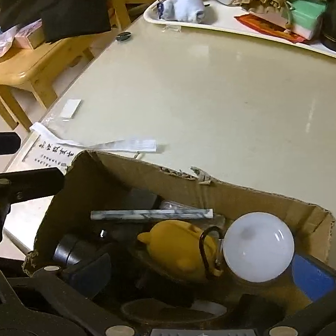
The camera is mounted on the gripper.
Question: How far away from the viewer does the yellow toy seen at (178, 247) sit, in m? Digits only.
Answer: 0.207

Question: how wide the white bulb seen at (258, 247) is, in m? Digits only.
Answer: 0.053

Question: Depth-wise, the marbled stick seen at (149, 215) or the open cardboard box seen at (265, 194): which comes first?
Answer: open cardboard box

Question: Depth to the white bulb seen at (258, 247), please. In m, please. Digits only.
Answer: 0.199

